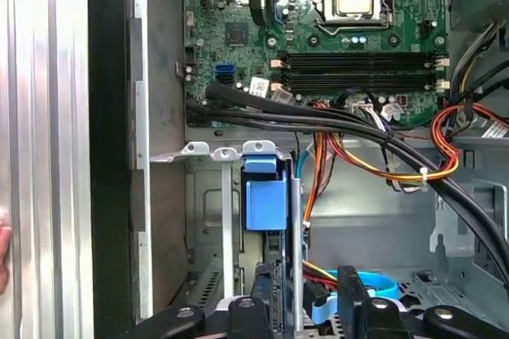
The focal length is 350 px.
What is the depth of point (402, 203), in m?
0.348
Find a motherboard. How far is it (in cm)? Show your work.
Position in the image: (308, 12)
Endpoints: (186, 22), (446, 22)
Span in the image = 446 - 186 = 260 px
Physical span ~ 24.3 cm
Distance from the camera = focal length * physical span / span in the image = 350 * 24.3 / 260 = 32.7 cm
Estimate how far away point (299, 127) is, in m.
0.259
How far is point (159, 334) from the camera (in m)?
0.086
